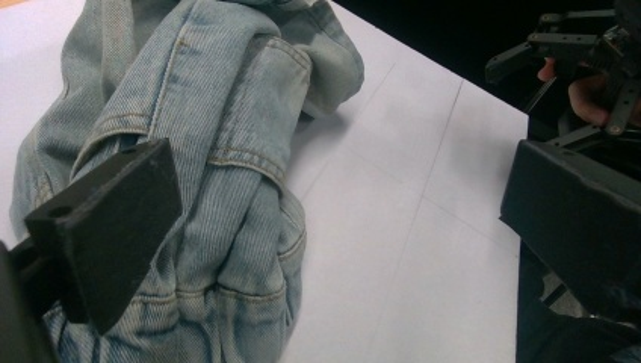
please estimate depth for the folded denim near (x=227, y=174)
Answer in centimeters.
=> 15.5 centimeters
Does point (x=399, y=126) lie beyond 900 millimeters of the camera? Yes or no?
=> No
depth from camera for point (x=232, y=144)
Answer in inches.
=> 6.2 inches
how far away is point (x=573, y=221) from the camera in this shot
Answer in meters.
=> 0.070 meters
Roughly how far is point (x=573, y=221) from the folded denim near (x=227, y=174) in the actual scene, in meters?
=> 0.130 meters
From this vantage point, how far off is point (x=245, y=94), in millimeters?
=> 172 millimeters
